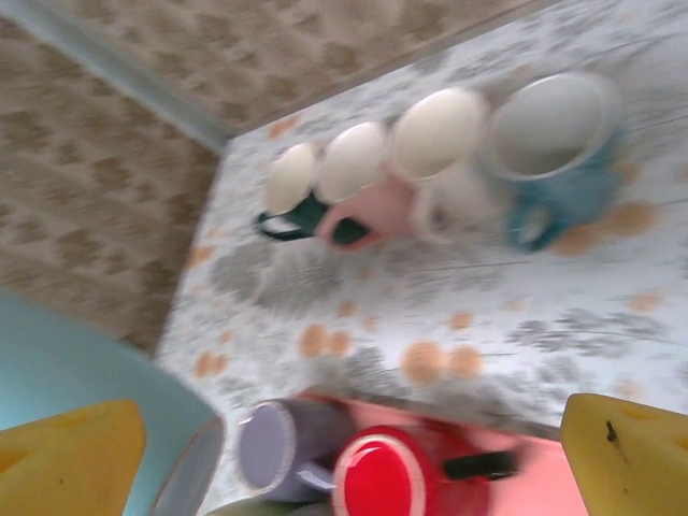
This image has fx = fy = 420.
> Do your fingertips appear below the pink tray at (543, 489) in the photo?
no
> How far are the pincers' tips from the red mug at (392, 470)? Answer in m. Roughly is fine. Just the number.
0.21
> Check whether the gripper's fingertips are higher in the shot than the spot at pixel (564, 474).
yes
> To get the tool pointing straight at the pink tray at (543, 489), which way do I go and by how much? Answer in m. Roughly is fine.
right: 0.14, down: 0.20
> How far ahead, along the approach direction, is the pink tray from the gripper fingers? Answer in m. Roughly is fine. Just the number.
0.12
